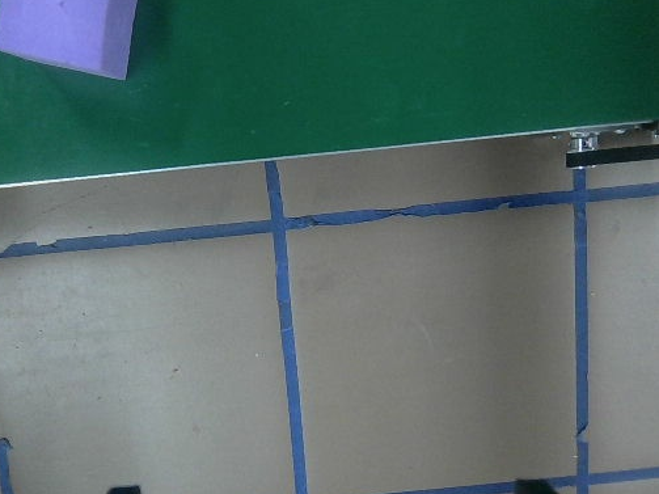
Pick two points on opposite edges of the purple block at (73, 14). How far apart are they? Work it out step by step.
Real span ≈ 7.7 cm
Edges: (0, 3), (133, 23)
Span in the image = √((133 − 0)² + (23 − 3)²) = 134 px
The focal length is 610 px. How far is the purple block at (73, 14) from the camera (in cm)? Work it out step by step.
Distance = focal length × real span ÷ span in the image = 610 × 7.7 ÷ 134 = 35.1 cm
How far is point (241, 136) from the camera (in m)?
0.40
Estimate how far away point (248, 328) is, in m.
0.50
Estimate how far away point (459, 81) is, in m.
0.40
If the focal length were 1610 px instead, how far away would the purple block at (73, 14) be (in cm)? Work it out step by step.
Distance = focal length × real span ÷ span in the image = 1610 × 7.7 ÷ 134 = 92.5 cm
